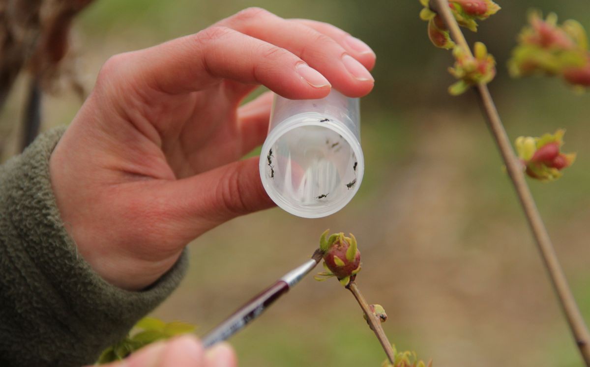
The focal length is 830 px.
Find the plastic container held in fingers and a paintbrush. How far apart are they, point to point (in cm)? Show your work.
Plastic container held in fingers: at (312, 155), depth ≈ 31.4 cm
Paintbrush: at (260, 302), depth ≈ 24.7 cm
Offset in the image plane ≈ 4.9 cm
Depth offset = 31.4 - 24.7 = 6.7 cm
Straight-line distance = √(offset in the image plane² + depth offset²) = √(4.9² + 6.7²) = 8.3 cm
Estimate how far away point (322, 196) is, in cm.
29.8
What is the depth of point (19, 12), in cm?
42.1
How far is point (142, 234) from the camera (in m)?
0.32
